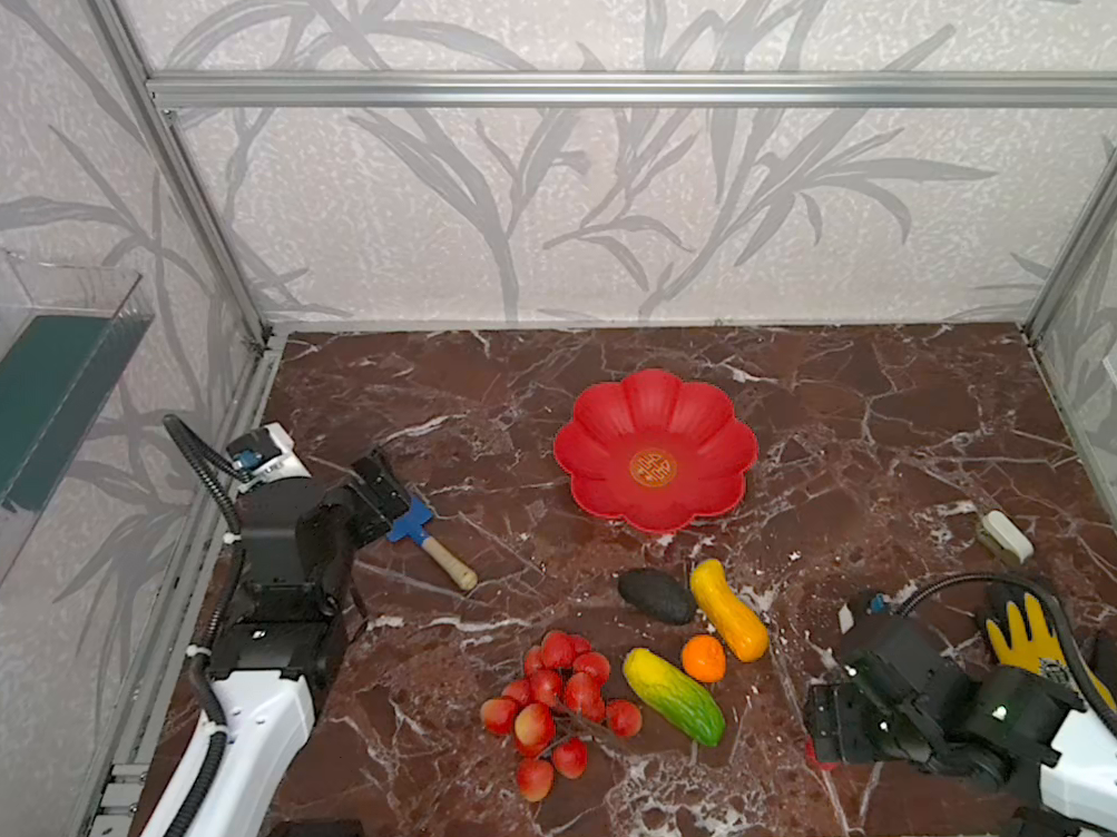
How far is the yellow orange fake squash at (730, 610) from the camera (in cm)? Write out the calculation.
Physical size ≈ 12.4 cm
Edges: (698, 563), (762, 658)
Size in the image = sqrt((762 - 698)^2 + (658 - 563)^2) = 115 px
Focal length ≈ 820 px
Distance from the camera = focal length * physical size / size in the image = 820 * 12.4 / 115 = 88.4 cm
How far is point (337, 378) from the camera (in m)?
1.18
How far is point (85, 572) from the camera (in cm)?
89.2
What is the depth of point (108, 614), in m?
0.93
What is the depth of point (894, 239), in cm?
117.2
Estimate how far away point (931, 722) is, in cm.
62.0
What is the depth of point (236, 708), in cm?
53.8
